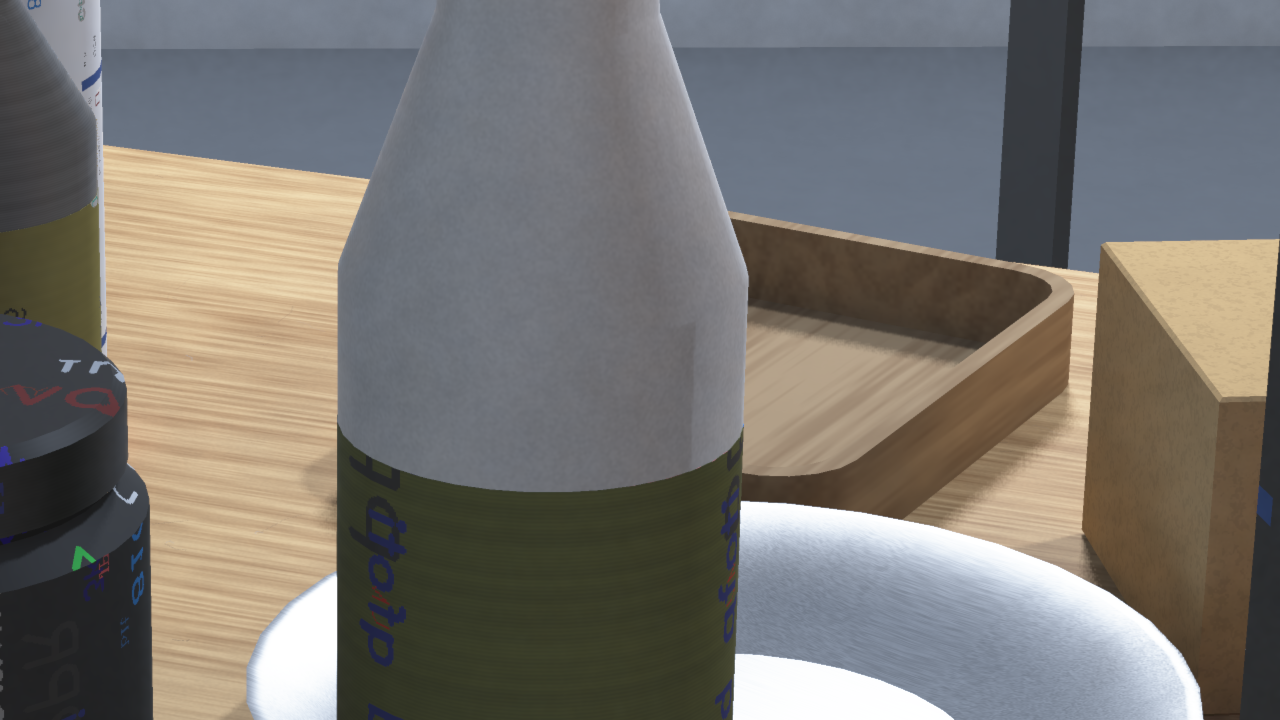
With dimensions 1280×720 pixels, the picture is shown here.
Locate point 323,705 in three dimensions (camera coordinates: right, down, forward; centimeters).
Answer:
(-5.8, 6.3, 74.3)

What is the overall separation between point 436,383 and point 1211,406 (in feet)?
0.776

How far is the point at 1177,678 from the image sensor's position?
2.464ft

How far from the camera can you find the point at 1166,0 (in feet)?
13.926

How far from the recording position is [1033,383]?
36.78 inches

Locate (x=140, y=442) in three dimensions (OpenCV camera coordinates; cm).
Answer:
(-11.1, 1.8, 90.8)

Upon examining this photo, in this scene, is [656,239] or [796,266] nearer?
[656,239]

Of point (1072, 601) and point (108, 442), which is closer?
point (108, 442)

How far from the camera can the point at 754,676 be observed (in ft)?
2.585

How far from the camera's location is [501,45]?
0.569m

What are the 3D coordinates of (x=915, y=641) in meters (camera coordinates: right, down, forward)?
(0.053, 0.055, 0.794)

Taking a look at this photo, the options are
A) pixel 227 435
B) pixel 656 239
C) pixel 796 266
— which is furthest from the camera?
pixel 796 266

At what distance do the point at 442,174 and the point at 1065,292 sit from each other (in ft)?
1.310

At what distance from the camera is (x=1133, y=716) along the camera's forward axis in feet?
2.446

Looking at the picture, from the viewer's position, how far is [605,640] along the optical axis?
23.07 inches

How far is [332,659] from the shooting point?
0.761m

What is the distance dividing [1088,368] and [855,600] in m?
0.182

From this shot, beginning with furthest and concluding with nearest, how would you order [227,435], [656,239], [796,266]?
[796,266]
[227,435]
[656,239]

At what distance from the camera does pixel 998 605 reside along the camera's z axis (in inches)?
31.27

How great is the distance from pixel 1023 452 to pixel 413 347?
0.361 m

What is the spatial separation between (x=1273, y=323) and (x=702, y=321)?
10.0 centimetres

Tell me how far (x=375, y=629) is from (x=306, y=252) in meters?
0.447
